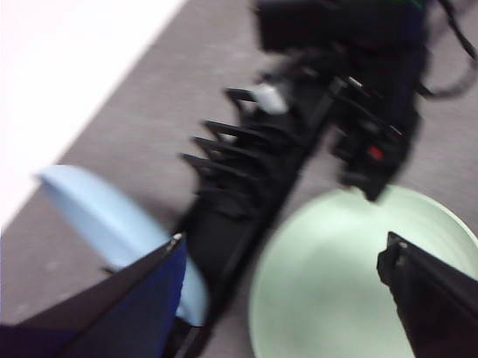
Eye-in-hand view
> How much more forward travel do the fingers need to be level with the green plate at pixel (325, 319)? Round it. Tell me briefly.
That'd be 0.17 meters.
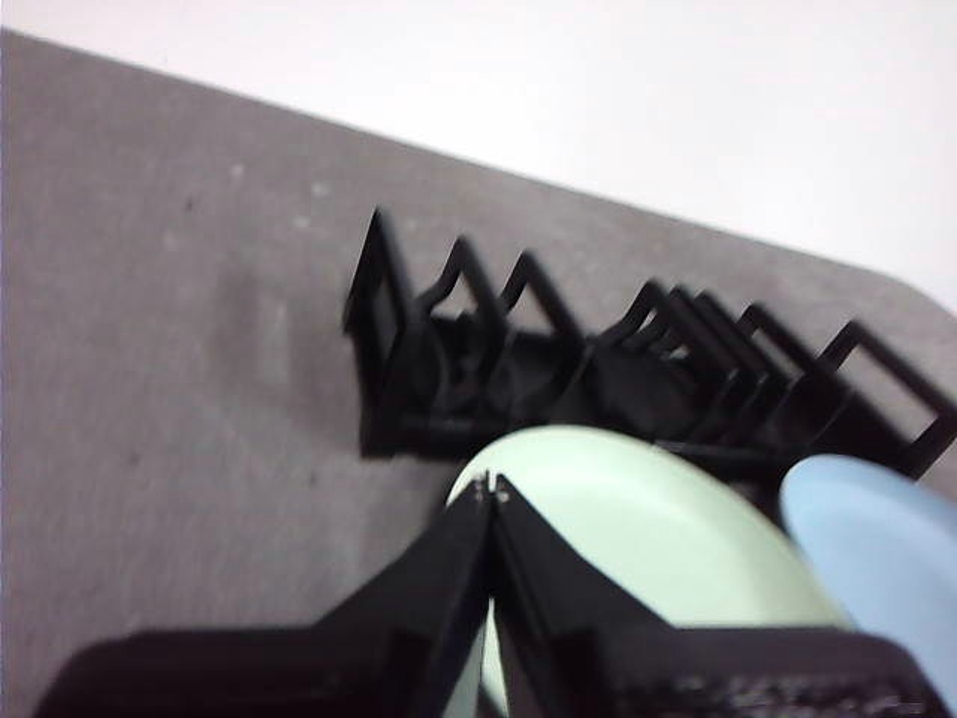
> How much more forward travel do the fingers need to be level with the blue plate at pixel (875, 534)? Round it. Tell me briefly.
That'd be 0.25 meters.
